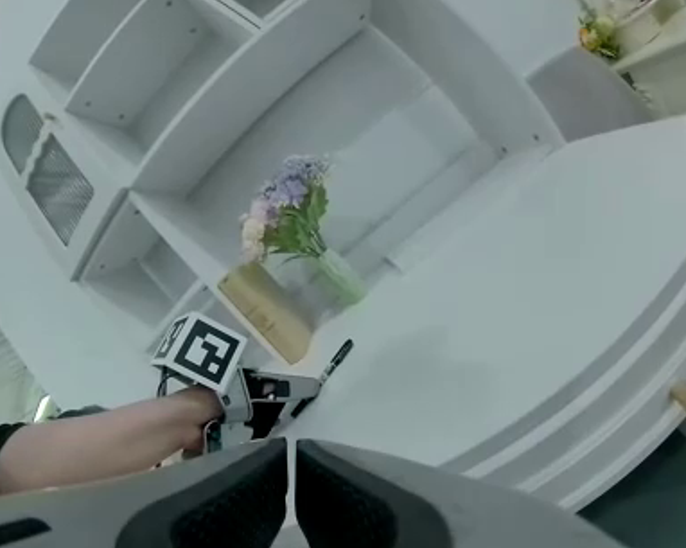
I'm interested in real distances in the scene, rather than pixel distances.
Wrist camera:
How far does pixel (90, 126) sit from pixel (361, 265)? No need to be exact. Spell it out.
eighty-two centimetres

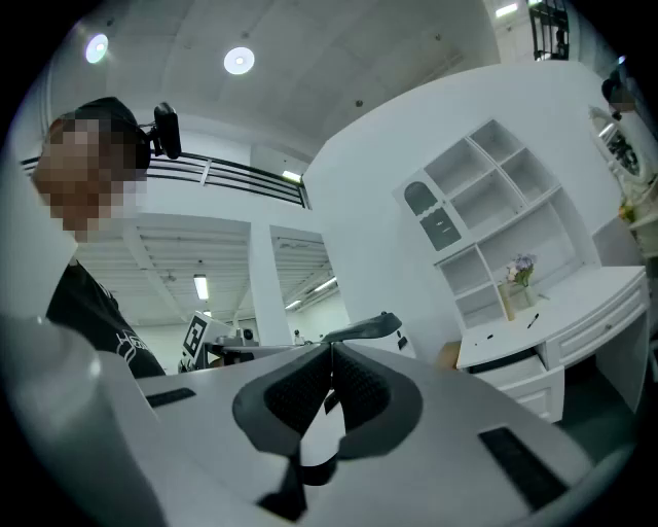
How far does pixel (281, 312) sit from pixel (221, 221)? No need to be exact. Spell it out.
one hundred thirteen centimetres

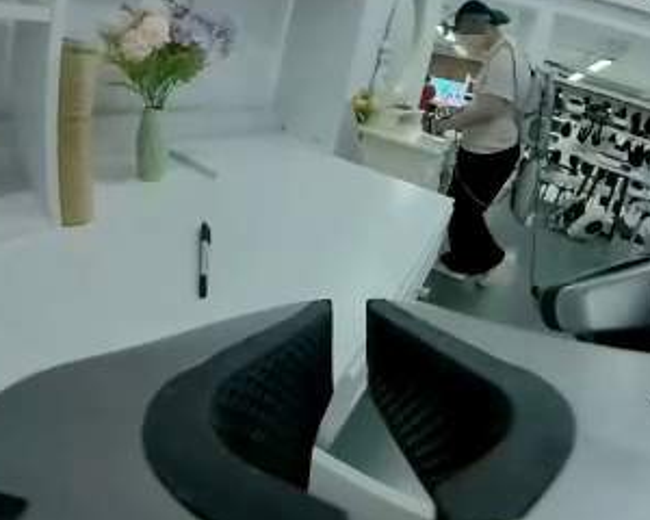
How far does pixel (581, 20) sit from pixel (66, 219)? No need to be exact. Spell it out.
five hundred twenty-nine centimetres

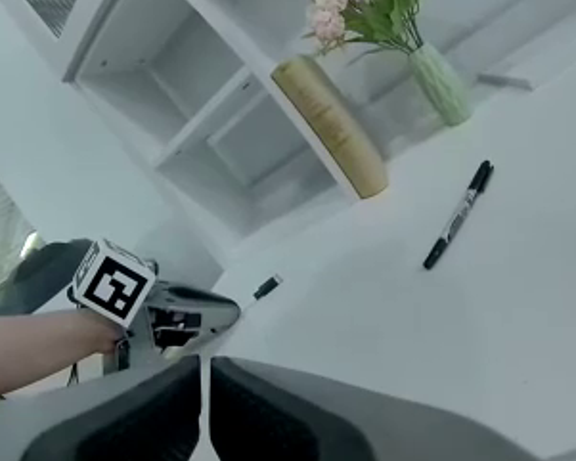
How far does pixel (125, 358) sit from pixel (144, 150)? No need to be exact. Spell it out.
forty centimetres

